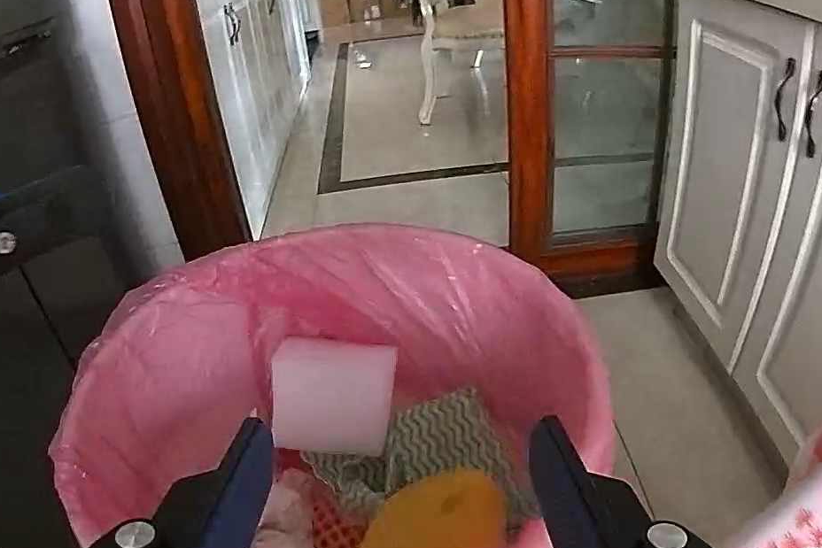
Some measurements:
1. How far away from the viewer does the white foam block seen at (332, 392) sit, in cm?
Roughly 29.6 cm.
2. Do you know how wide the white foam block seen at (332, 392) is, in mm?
I'd put it at 66 mm.
